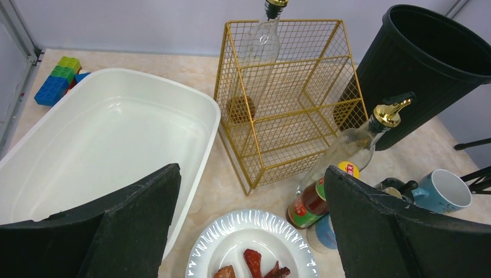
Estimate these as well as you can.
Suppose the image is cut down the middle and the two halves trade places. Would the gold pourer cap @ column 385, row 111 then sit in the left-hand half? -> yes
Moving the gold pourer cap @ column 385, row 111 away from the photo's centre by pushing: which side is the pusher on, left or right? -> left
